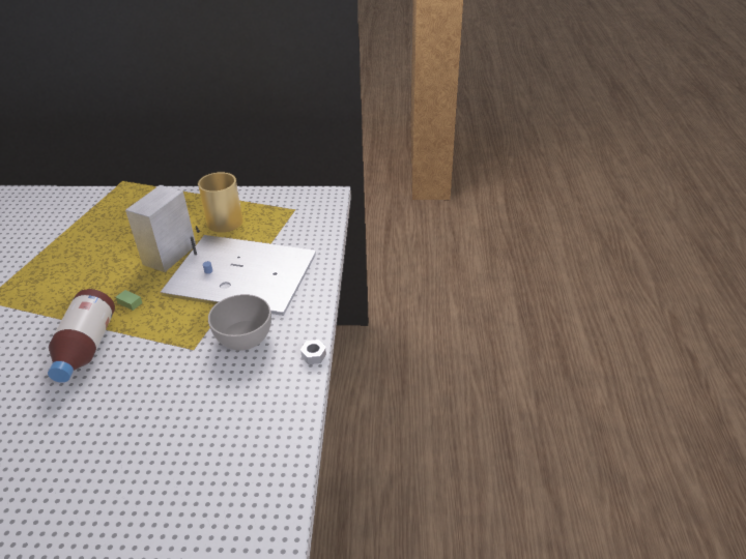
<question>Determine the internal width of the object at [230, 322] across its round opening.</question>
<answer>8.8 centimetres.</answer>
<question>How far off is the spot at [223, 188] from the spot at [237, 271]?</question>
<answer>20.5 centimetres.</answer>
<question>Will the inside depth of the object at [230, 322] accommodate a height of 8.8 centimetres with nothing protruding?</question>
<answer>No.</answer>
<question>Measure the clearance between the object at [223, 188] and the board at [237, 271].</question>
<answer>2.3 centimetres.</answer>
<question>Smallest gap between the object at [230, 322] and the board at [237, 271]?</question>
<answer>2.3 centimetres.</answer>
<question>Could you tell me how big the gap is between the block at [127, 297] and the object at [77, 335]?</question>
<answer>2.5 centimetres.</answer>
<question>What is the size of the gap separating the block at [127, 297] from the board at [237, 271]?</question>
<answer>3.2 centimetres.</answer>
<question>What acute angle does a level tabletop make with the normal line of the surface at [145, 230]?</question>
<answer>0 degrees.</answer>
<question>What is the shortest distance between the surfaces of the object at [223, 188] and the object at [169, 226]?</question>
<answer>5.0 centimetres.</answer>
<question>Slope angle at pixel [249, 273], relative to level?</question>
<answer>0 degrees.</answer>
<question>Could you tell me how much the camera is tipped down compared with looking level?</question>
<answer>40 degrees.</answer>
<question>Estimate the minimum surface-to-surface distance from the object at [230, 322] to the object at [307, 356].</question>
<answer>5.8 centimetres.</answer>
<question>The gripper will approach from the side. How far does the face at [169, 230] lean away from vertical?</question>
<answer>0 degrees.</answer>
